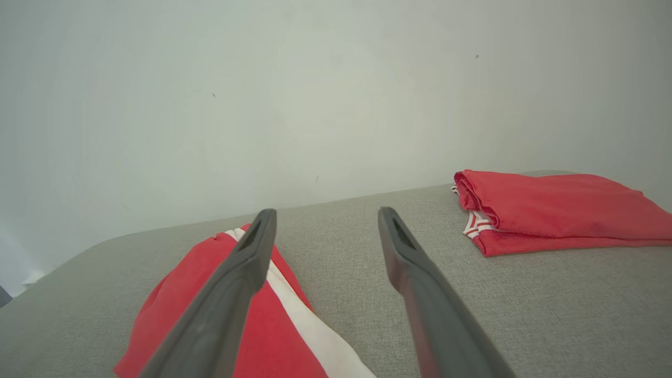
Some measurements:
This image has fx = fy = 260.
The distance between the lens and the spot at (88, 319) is 0.315 m.
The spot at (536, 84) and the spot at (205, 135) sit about 0.749 m from each other.
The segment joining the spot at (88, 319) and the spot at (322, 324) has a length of 0.329 m.
